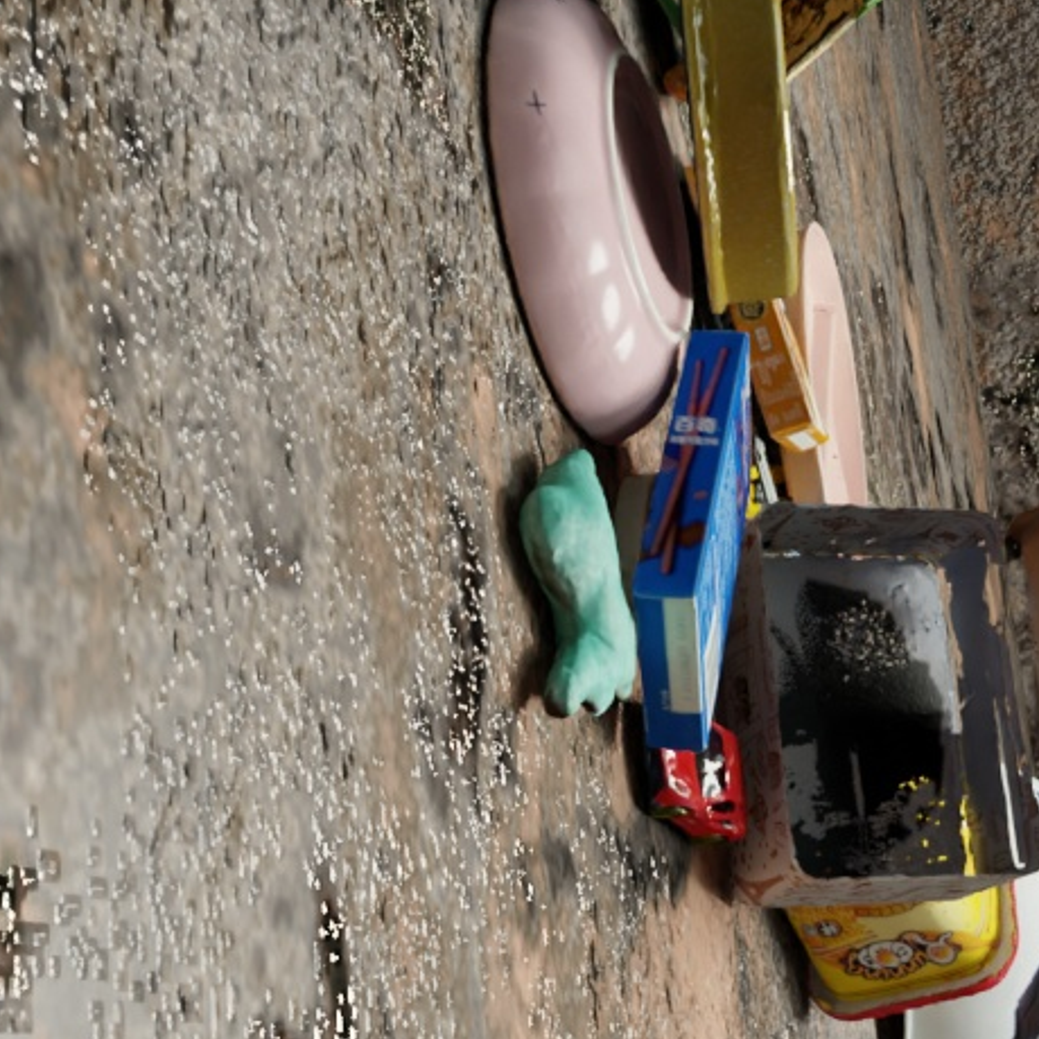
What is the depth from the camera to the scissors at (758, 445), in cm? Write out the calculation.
Edge pixels: (730, 309), (758, 516)
True size across the line of sight ≈ 10.9 cm
Apparent size = √((758 - 730)² + (516 - 309)²) = 209 px
Focal length ≈ 2070 px
Depth = focal length × true size / apparent size = 2070 × 10.9 / 209 = 108.0 cm
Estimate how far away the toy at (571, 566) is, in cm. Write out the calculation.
Edge pixels: (563, 455), (602, 714)
True size across the line of sight ≈ 9.1 cm
Apparent size = √((602 - 563)² + (714 - 455)²) = 262 px
Depth = focal length × true size / apparent size = 2070 × 9.1 / 262 = 71.9 cm
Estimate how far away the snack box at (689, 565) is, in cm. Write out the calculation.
Edge pixels: (723, 331), (657, 748)
True size across the line of sight ≈ 16.8 cm
Apparent size = √((723 - 657)² + (748 - 331)²) = 422 px
Depth = focal length × true size / apparent size = 2070 × 16.8 / 422 = 82.4 cm
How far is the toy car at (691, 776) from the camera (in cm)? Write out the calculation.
Edge pixels: (714, 726), (713, 840)
True size across the line of sight ≈ 4.7 cm
Apparent size = √((714 - 713)² + (840 - 726)²) = 114 px
Depth = focal length × true size / apparent size = 2070 × 4.7 / 114 = 85.3 cm
